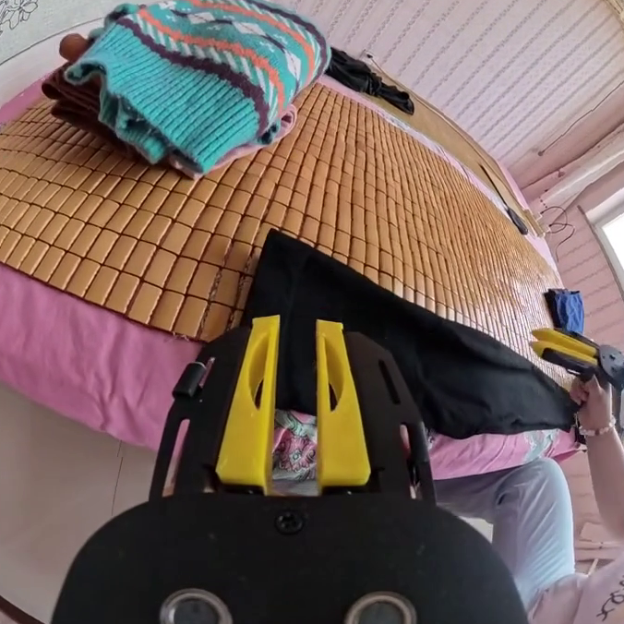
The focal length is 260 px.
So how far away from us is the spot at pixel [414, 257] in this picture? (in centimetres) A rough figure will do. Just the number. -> 47
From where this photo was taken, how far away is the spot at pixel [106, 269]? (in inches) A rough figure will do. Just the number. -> 9
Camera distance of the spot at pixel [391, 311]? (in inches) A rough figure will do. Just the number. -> 14
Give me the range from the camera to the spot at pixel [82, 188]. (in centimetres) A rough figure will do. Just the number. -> 24
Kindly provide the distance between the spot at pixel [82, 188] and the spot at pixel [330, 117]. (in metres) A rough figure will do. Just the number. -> 0.61
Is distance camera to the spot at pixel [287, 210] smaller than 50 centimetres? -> Yep.
